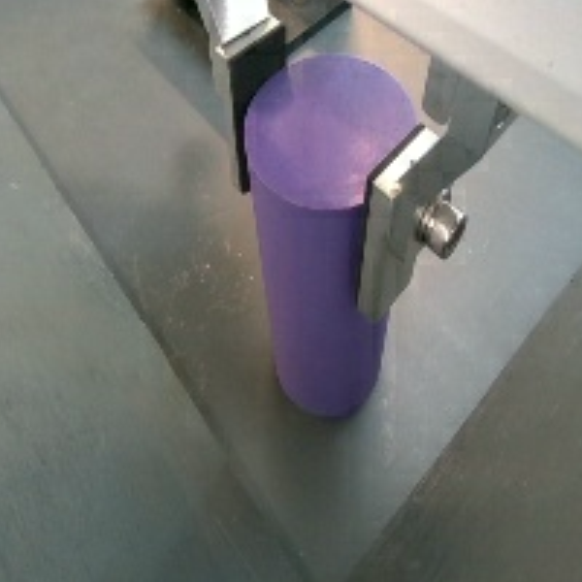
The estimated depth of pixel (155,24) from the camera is 34.1 cm.
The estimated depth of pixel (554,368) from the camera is 17.3 cm.
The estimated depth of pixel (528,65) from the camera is 6.8 cm.
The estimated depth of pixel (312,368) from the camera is 16.9 cm.
